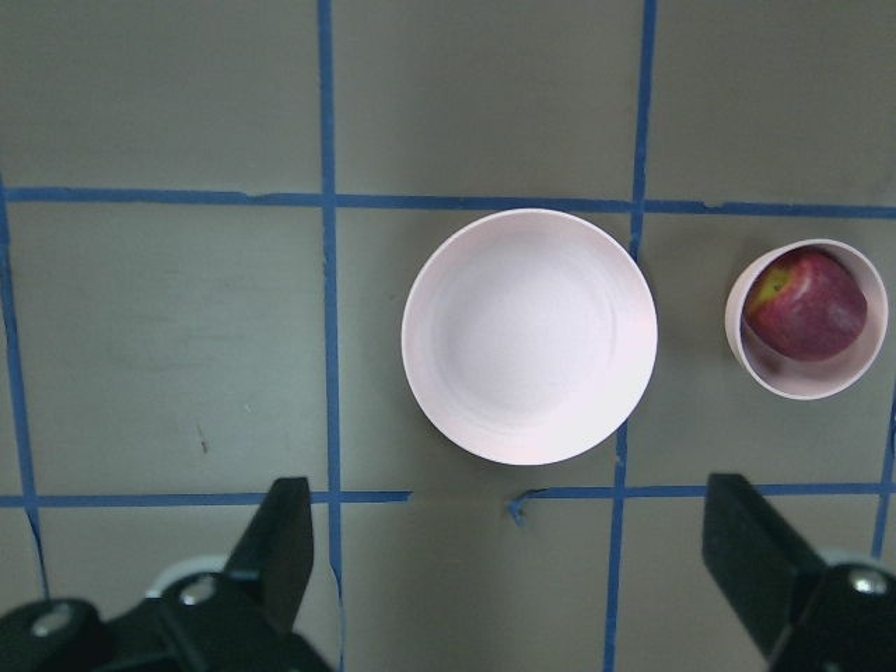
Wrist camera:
Quick check: width of the bowl @ (529,318)? No need to be exact. Answer in a sentence.
I'd estimate 20 centimeters.
